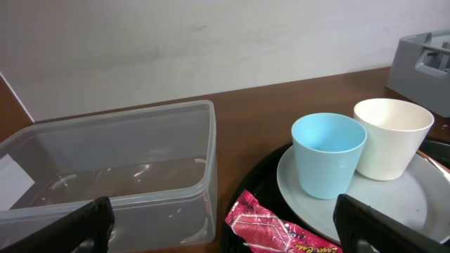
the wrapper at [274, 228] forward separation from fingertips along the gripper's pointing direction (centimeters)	10
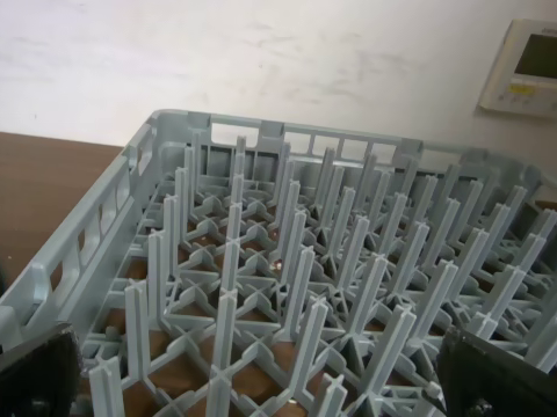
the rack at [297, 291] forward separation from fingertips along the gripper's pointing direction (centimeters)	16
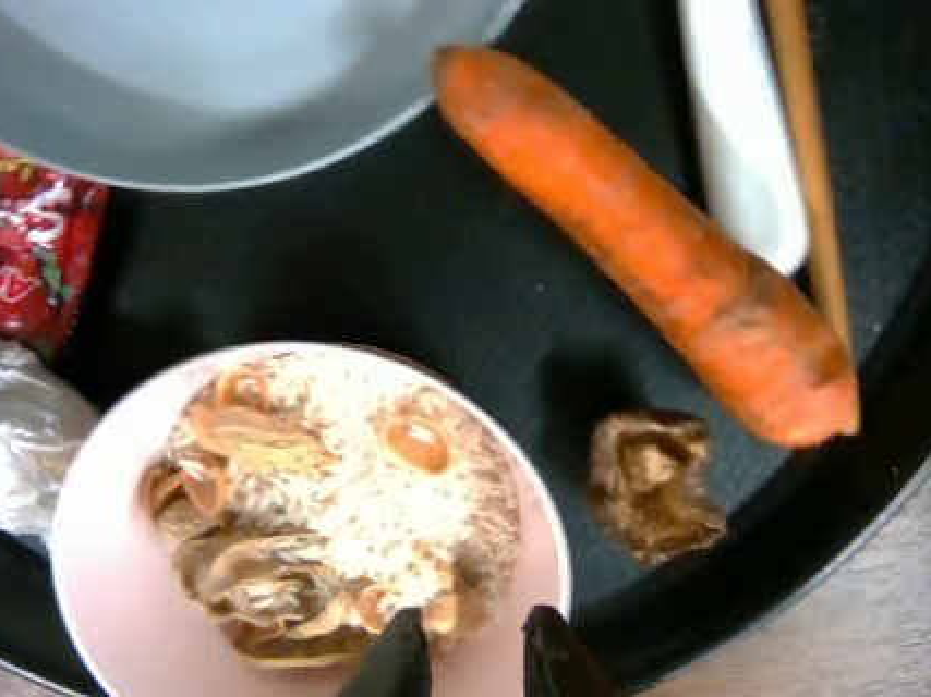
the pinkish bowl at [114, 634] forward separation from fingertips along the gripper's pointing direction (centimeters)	6
